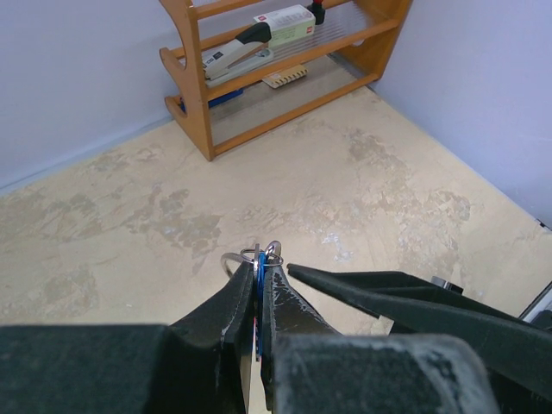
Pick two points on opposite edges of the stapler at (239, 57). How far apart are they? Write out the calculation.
Actual span ≈ 5.3 cm
Edge pixels: (231, 41), (246, 71)
Span in pixels = √((246 - 231)² + (71 - 41)²) = 34 px
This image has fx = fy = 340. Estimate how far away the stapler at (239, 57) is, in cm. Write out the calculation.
Distance from the camera = focal length · actual span / span in pixels = 340 · 5.3 / 34 = 53.0 cm
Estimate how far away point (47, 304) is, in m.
0.512
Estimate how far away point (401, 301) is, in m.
0.146
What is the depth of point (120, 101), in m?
0.667
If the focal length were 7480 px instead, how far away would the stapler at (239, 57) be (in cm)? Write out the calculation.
Distance from the camera = focal length · actual span / span in pixels = 7480 · 5.3 / 34 = 1166.0 cm
